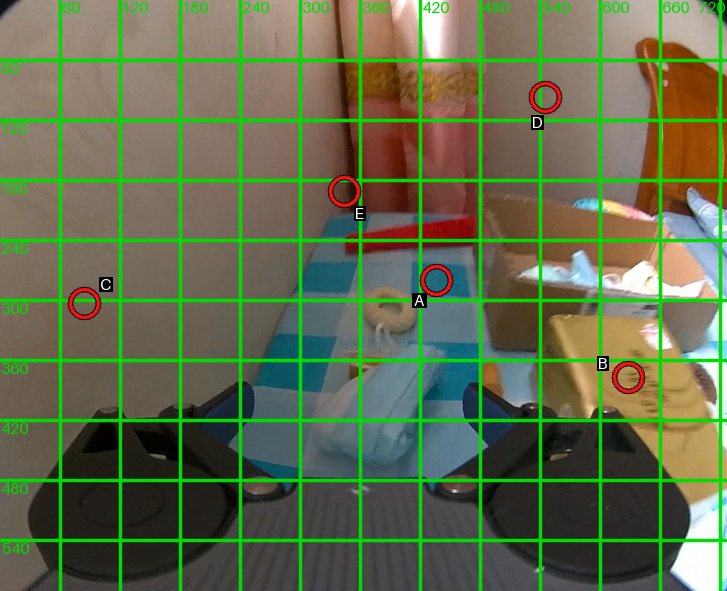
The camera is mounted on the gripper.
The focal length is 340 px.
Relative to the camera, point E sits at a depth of 53 cm.
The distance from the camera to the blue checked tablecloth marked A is 32 cm.
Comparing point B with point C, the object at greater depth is point B.
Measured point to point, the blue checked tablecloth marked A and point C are 29 cm apart.
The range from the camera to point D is 80 cm.
